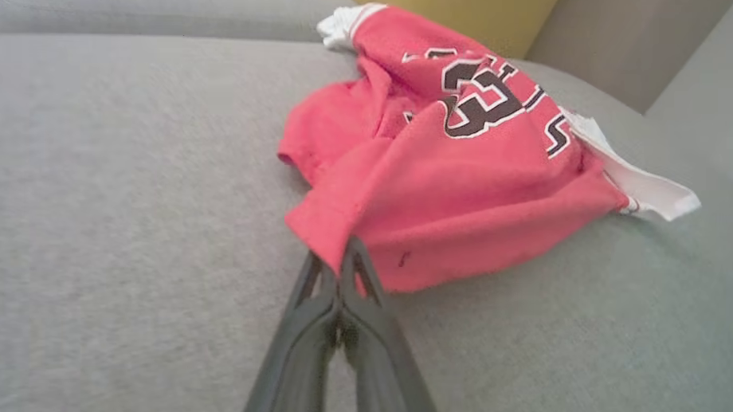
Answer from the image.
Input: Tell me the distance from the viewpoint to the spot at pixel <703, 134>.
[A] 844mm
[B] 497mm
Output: A
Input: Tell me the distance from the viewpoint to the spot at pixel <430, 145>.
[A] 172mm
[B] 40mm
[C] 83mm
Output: A
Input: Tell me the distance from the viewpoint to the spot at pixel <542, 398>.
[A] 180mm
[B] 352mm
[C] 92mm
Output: A
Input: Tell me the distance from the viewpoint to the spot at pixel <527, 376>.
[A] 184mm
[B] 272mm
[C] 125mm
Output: A
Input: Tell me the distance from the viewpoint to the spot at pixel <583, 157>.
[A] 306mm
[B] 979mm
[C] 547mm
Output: A
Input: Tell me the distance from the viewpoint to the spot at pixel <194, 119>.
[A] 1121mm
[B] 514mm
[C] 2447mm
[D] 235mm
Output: D
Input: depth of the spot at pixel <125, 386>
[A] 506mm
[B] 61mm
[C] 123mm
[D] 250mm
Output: C
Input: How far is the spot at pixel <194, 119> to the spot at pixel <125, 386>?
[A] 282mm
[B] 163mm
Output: B
